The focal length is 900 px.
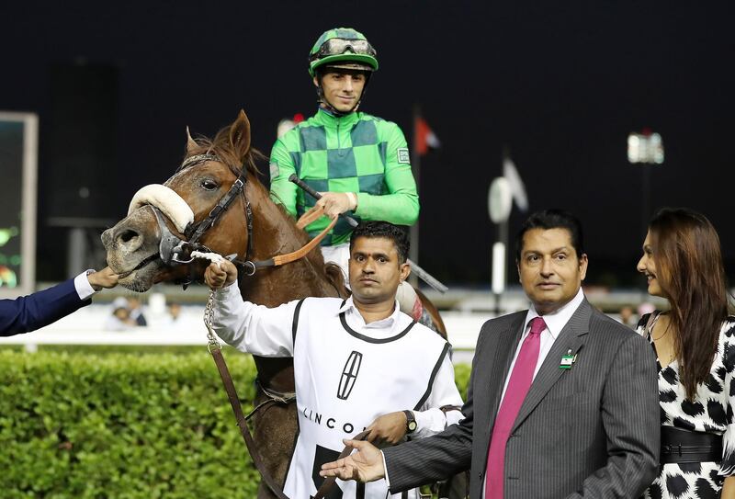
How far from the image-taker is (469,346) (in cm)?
883

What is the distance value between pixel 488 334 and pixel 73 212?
1343 cm

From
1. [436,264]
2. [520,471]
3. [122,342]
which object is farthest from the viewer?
[436,264]

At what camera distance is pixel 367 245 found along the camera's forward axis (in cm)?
290

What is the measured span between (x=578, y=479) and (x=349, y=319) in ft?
3.26

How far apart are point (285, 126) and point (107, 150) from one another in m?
6.00

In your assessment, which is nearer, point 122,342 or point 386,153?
point 386,153

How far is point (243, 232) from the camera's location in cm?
334

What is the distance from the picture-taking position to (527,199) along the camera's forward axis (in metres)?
31.7

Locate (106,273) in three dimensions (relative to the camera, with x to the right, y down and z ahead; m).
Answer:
(-0.90, 0.08, 3.11)

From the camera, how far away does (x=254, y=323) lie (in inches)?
120

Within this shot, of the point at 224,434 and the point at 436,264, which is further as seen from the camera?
the point at 436,264

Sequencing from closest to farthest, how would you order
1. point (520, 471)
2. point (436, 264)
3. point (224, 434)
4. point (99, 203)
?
point (520, 471), point (224, 434), point (99, 203), point (436, 264)

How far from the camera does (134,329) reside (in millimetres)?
12656

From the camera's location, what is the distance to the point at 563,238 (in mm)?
2297

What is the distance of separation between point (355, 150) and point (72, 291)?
1.28 meters

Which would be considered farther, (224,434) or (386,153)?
(224,434)

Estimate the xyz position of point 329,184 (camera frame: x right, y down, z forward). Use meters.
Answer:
(-0.16, -0.27, 3.78)

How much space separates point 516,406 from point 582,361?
20 centimetres

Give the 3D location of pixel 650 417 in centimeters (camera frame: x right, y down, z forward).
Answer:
(68, 40, 217)

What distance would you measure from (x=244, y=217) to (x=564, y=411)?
156 centimetres

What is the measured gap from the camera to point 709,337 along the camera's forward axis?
244 cm

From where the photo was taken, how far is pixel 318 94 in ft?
12.9
